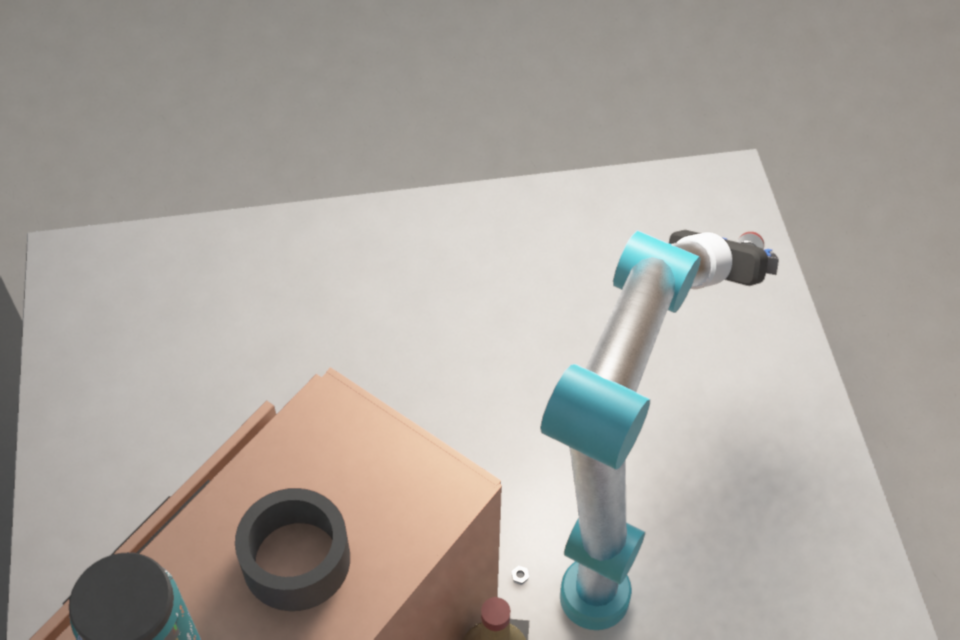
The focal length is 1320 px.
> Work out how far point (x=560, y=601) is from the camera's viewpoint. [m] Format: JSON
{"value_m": 1.66}
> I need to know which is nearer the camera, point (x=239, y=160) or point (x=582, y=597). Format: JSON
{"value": "point (x=582, y=597)"}
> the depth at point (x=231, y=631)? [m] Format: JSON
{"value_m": 1.19}
